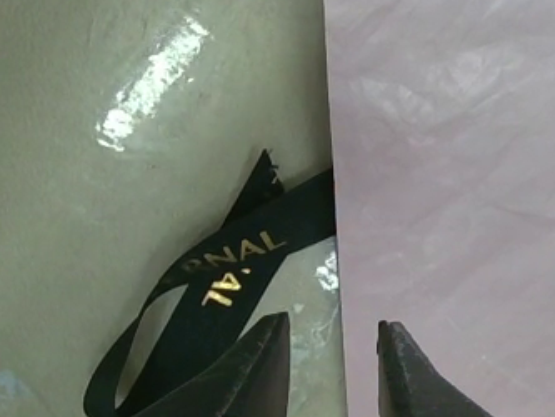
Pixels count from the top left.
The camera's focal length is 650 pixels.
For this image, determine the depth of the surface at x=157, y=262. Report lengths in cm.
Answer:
About 23.5 cm.
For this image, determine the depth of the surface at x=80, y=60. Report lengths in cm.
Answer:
About 21.6 cm.
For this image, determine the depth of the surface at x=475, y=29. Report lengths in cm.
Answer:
About 18.9 cm.
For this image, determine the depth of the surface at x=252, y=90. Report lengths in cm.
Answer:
About 21.6 cm.
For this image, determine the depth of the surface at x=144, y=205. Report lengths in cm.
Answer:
About 22.9 cm.
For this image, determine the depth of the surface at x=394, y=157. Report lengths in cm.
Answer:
About 20.4 cm.
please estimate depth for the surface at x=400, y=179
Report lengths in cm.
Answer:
About 20.7 cm.
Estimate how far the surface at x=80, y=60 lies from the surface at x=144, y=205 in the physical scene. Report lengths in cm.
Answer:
About 5.0 cm.
